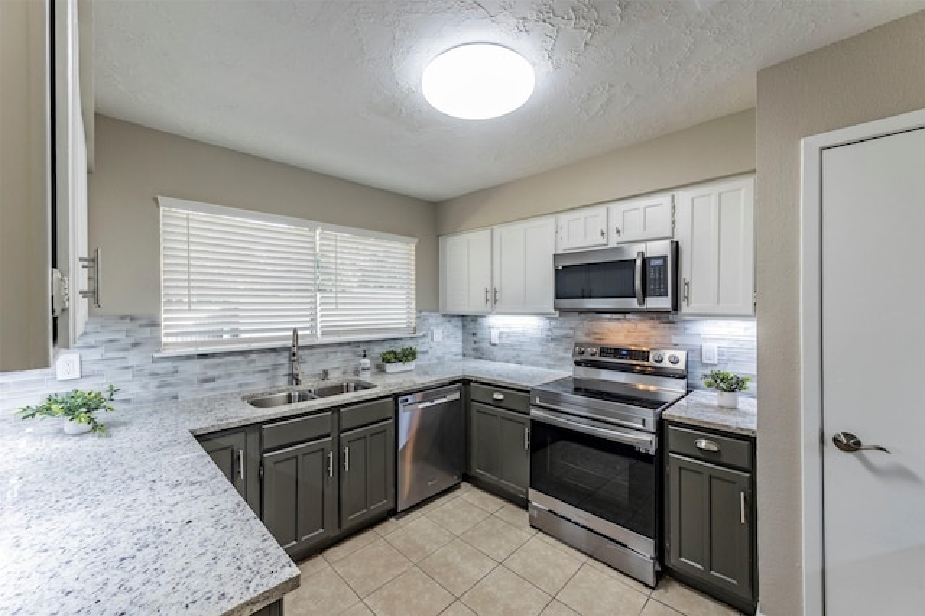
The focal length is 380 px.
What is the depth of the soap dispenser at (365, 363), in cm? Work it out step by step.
Edges: (364, 349), (364, 377)
Actual span ≈ 23.0 cm
Span in pixels = 377 - 349 = 28 px
Distance from the camera = focal length · actual span / span in pixels = 380 · 23.0 / 28 = 312.1 cm
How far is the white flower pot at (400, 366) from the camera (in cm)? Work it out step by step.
Edges: (384, 369), (415, 365)
Actual span ≈ 27.1 cm
Span in pixels = √((415 - 384)² + (369 - 365)²) = 31 px
Distance from the camera = focal length · actual span / span in pixels = 380 · 27.1 / 31 = 332.2 cm
